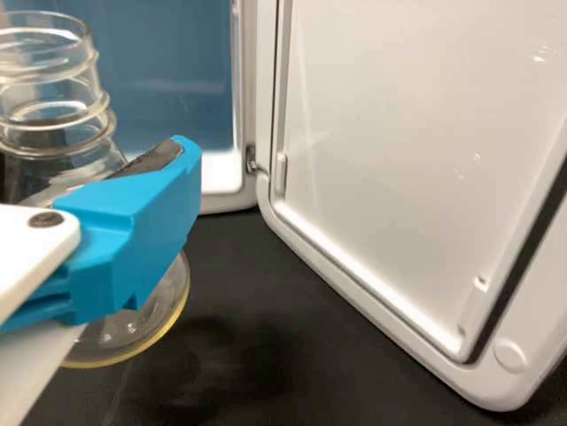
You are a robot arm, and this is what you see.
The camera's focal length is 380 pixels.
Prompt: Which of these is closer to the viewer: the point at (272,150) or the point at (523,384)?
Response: the point at (523,384)

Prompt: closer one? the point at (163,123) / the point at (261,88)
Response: the point at (261,88)

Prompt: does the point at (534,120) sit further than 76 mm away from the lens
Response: yes

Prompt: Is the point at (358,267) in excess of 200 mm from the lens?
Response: yes

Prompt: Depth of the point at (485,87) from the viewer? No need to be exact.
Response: 180 mm

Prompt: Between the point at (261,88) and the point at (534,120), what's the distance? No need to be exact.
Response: 218 mm

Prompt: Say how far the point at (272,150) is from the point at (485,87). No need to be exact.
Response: 190 mm

